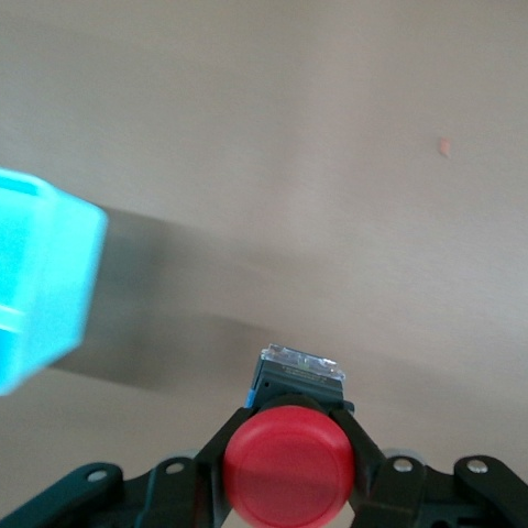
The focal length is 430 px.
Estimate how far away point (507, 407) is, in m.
0.294
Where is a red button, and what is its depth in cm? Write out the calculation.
Position in the image: (289, 461)
Edge pixels: (223, 466), (353, 466)
Size in the image = 353 - 223 = 130 px
Real size ≈ 3.5 cm
Distance = focal length · real size / size in the image = 430 · 3.5 / 130 = 11.6 cm
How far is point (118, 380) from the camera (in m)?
0.289
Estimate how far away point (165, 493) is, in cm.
9.7
